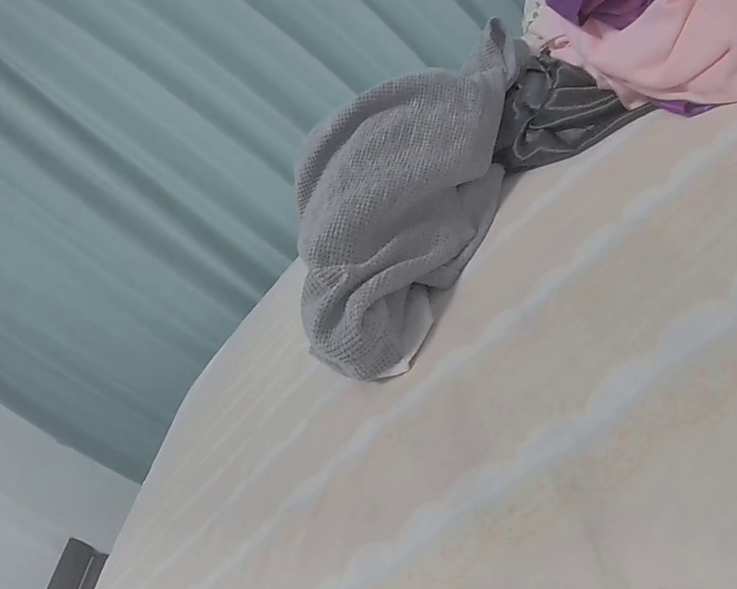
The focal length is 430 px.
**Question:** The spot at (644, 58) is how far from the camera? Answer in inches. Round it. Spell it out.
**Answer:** Eight inches

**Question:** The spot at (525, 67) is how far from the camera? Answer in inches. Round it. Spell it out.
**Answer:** Twelve inches

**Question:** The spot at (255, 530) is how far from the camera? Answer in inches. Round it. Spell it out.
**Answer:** Ten inches

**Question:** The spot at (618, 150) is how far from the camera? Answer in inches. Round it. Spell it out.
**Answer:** Nine inches

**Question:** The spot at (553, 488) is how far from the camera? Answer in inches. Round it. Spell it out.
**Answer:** Four inches

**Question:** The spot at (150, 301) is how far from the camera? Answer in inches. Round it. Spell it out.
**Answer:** Sixty-eight inches

